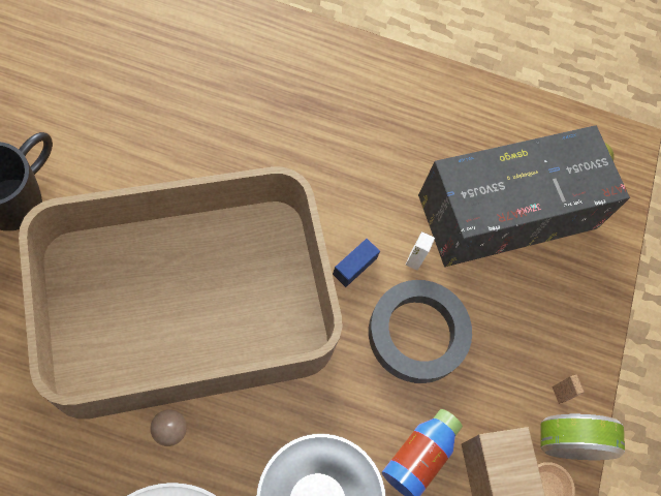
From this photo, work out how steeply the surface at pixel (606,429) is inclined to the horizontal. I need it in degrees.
13
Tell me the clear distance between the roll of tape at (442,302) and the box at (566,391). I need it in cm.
10.7
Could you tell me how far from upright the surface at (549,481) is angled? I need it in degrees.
90
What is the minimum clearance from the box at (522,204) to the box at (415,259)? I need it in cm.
2.1
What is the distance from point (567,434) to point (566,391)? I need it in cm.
7.1
